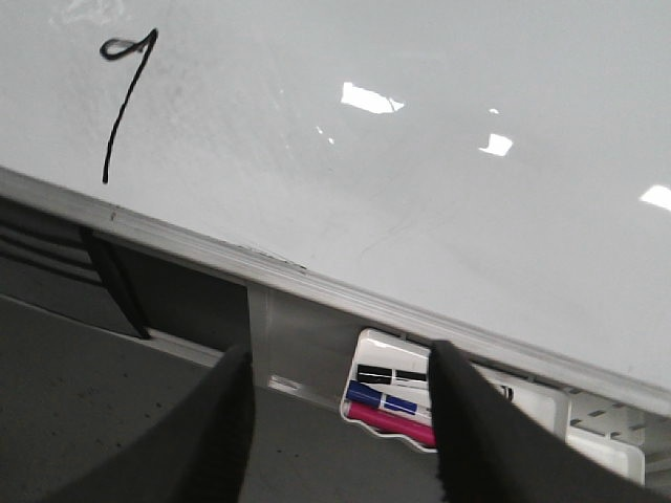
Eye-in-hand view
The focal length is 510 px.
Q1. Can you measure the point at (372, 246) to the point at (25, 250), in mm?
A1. 401 mm

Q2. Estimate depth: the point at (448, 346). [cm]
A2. 10.7 cm

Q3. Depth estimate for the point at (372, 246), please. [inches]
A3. 12.9 in

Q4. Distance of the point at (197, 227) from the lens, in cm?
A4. 34.1 cm

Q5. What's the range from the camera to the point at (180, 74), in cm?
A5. 30.9 cm

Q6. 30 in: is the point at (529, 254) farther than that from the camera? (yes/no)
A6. no

